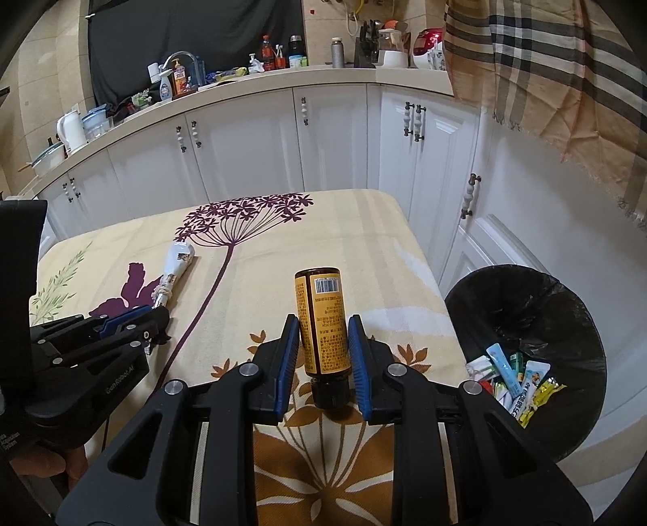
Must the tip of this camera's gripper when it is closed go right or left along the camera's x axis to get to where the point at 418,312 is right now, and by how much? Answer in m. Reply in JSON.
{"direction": "right", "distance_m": 0.062}

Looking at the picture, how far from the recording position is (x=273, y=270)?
0.665 feet

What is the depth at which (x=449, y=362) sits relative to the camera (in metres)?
0.129

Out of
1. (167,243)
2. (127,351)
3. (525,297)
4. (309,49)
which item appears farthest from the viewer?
(309,49)

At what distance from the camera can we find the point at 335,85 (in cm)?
78.4

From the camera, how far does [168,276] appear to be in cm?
18.5

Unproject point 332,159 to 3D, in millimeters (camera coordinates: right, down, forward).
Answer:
(32, -432, 1003)

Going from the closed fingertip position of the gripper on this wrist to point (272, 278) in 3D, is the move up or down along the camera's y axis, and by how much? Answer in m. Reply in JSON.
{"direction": "up", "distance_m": 0.023}

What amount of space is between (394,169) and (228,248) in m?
0.838

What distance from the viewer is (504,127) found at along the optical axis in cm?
33.6

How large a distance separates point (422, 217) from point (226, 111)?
32.15 inches

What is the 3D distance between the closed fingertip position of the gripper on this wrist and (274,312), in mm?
56

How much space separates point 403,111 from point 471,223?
456 millimetres

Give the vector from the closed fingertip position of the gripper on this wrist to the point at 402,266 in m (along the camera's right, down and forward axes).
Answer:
(0.061, -0.032, 0.064)

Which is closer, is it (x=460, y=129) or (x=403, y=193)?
(x=460, y=129)

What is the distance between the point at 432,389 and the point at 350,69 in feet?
3.320

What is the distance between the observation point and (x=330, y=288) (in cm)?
11.0

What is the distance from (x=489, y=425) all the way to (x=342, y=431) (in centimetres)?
8.2

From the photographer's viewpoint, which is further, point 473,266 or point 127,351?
point 473,266

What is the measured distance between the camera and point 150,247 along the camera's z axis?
0.811ft

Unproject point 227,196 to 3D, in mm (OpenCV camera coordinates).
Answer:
(-432, -286, 1019)

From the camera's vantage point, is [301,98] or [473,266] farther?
[301,98]

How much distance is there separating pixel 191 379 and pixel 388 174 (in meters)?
1.012

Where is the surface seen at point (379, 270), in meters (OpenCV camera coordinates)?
(0.043, 0.007, 0.193)

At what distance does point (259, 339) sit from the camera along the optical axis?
0.156 meters

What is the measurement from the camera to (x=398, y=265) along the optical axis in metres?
0.195

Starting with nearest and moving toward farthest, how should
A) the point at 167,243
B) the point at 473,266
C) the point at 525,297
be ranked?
the point at 167,243, the point at 525,297, the point at 473,266
